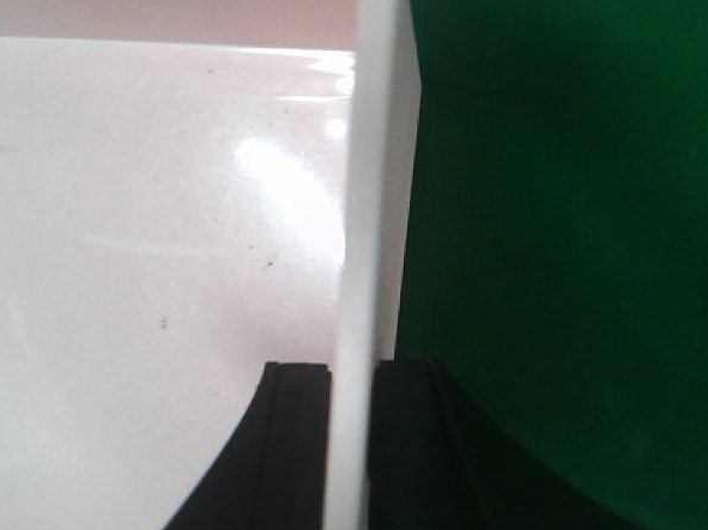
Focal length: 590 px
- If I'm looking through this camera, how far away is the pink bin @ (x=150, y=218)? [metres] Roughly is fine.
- about 0.19 m
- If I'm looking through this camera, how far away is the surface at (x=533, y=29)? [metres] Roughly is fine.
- about 0.19 m
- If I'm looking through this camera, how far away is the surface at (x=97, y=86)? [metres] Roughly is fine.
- about 0.19 m
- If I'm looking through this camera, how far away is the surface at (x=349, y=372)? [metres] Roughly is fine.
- about 0.10 m
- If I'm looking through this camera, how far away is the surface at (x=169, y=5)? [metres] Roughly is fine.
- about 0.17 m
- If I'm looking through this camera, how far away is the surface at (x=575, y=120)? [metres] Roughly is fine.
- about 0.19 m
